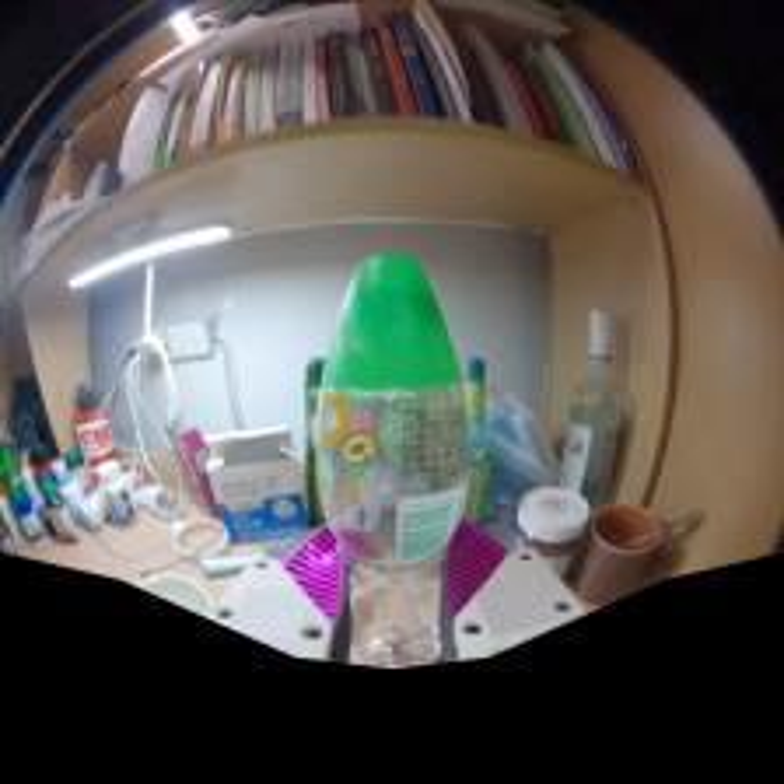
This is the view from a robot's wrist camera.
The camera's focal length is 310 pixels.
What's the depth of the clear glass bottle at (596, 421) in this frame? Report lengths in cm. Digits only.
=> 30.0
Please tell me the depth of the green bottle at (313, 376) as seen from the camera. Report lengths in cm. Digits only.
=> 38.2
